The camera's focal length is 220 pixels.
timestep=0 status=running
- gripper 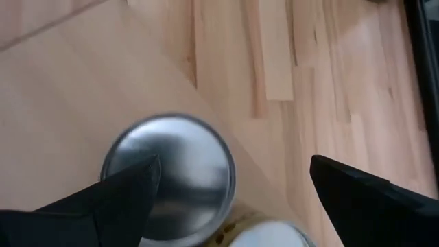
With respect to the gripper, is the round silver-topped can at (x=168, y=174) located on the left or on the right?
Left
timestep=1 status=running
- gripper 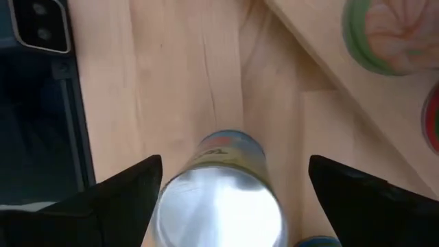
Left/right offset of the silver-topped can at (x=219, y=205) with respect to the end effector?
1.0 centimetres to the left
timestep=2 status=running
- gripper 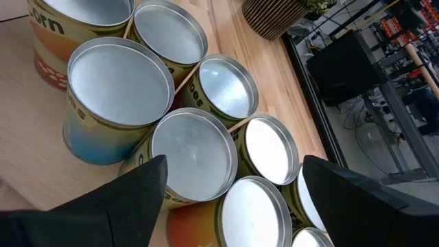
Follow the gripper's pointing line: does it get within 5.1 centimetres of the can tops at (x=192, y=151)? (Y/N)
Y
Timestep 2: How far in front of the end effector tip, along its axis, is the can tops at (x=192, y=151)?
4.7 centimetres
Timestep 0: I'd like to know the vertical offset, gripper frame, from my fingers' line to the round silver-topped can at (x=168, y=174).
0.9 centimetres down
